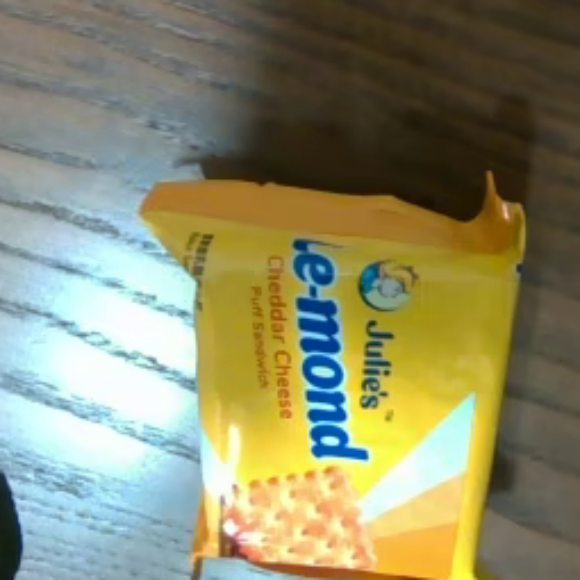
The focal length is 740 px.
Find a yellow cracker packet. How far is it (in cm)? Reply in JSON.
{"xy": [355, 287], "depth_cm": 10.9}
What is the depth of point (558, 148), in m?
0.128
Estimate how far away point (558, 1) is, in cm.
12.0
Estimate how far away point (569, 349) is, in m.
0.139
